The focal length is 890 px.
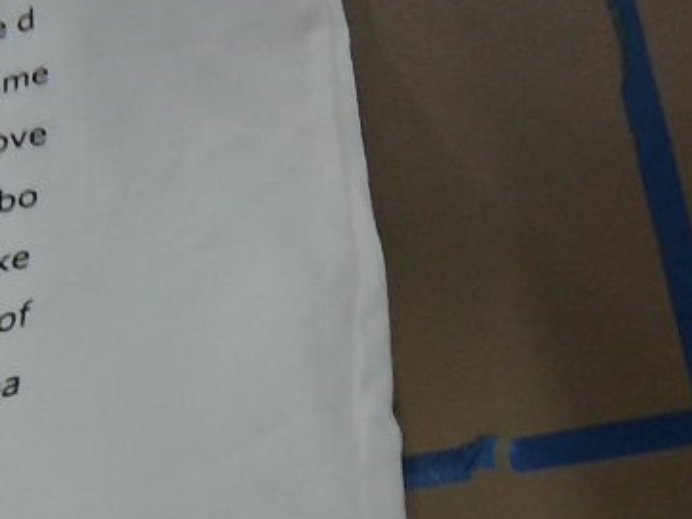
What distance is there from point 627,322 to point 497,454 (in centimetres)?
5.4

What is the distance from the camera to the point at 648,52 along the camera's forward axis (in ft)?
0.895

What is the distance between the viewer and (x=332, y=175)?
10.50 inches

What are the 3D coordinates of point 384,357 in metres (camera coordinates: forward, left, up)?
(0.251, -0.011, -0.028)

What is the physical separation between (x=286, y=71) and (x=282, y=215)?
47 millimetres

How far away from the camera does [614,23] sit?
0.905 feet

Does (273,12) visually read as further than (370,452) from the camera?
Yes

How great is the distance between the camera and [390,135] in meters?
0.284

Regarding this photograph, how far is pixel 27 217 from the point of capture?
0.258 metres

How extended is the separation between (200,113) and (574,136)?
114 millimetres

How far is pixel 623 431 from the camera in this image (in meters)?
0.259

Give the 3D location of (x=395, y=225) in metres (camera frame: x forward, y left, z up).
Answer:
(0.280, -0.015, 0.011)

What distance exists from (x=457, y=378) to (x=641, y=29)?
11.8 cm

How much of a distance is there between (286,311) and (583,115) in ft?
0.353

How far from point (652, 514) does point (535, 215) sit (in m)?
0.092

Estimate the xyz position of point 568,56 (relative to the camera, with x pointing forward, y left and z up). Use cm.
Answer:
(27.7, -6.7, 6.2)

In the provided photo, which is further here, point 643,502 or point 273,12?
point 273,12

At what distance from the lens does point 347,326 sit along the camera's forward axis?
25.3cm

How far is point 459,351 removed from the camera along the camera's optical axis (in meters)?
0.273

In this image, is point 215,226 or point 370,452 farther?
point 215,226

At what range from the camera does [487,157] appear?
27.8 cm
